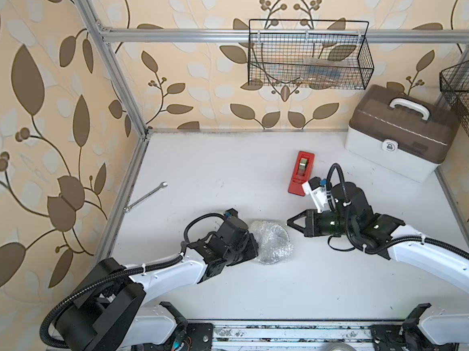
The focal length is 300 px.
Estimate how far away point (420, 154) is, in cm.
95.8
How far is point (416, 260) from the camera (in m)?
0.540
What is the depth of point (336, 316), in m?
0.785
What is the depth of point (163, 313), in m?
0.633
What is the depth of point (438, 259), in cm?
50.2
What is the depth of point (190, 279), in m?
0.590
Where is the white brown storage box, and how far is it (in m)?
(409, 137), 0.927 m
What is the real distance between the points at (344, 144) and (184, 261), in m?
0.782
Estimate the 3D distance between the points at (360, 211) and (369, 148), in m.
0.449
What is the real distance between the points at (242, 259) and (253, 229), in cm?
10.7
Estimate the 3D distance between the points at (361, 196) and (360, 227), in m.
0.068
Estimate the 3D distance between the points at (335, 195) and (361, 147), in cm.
44.6
